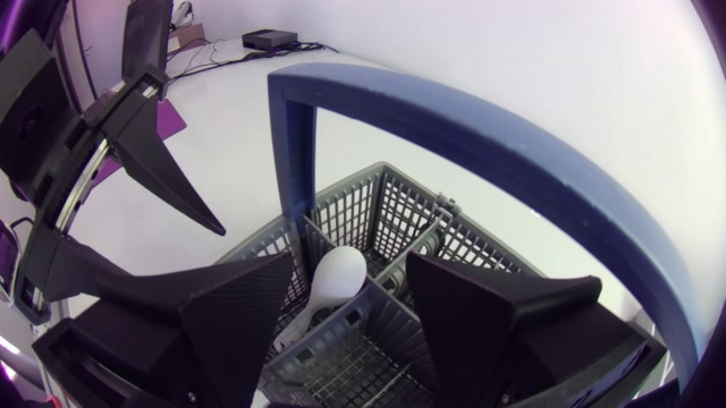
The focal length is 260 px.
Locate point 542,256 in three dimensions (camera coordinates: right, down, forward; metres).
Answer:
(0.249, 0.086, 0.263)

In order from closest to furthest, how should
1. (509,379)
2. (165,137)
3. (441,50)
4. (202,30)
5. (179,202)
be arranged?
1. (509,379)
2. (179,202)
3. (165,137)
4. (441,50)
5. (202,30)

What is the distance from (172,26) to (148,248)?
99.6cm

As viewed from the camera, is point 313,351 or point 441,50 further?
point 441,50

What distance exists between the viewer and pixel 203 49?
938mm

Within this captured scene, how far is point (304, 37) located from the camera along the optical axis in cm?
85.3

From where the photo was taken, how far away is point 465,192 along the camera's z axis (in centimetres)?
34.0

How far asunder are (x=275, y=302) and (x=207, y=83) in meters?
0.735

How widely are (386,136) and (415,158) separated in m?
0.069

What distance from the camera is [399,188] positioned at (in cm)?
18.5

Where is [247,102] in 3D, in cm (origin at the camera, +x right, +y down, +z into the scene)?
(-22.7, -19.2, 50.5)

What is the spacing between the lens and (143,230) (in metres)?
0.262

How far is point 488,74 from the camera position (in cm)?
50.2

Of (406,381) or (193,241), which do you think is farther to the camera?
(193,241)

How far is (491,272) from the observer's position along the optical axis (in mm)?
65

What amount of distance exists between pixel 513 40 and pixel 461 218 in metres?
0.516

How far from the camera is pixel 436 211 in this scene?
0.169 metres

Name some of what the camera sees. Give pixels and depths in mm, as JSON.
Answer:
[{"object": "white spoon", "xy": [335, 278], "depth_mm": 127}]
